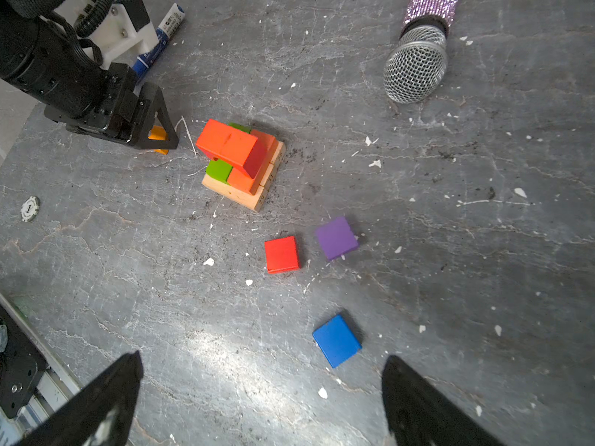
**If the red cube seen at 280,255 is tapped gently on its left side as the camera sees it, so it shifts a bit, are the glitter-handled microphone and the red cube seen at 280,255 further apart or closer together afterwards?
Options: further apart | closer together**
closer together

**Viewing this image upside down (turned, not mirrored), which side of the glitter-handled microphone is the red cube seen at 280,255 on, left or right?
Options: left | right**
right

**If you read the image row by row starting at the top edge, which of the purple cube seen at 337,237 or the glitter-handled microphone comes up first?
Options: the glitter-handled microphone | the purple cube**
the glitter-handled microphone

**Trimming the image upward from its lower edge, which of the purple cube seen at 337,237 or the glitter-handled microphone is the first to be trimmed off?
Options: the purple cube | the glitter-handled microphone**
the purple cube

